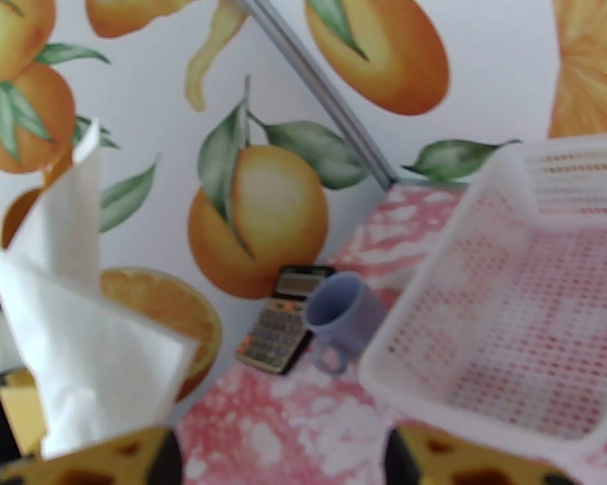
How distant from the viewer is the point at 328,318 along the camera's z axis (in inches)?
24.17

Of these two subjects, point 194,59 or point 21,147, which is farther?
point 194,59

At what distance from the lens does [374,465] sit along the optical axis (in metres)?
0.463

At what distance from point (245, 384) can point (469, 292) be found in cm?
38.7

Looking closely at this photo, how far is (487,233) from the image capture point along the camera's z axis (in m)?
0.534

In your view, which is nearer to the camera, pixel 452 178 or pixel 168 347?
pixel 168 347

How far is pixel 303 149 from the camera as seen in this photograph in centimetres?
87.0

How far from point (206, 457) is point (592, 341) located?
53.7cm

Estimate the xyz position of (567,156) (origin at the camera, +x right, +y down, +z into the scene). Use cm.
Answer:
(30.7, -9.6, 47.5)

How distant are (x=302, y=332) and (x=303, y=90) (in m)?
0.443

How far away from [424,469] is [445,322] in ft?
1.445

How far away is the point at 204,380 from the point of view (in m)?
0.849

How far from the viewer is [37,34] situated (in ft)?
2.008

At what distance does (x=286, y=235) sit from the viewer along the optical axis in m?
0.882

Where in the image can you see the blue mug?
[339, 312]

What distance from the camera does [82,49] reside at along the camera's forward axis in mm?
654

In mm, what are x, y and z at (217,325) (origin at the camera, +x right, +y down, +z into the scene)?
(-155, 152, 846)

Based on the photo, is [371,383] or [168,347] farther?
[371,383]
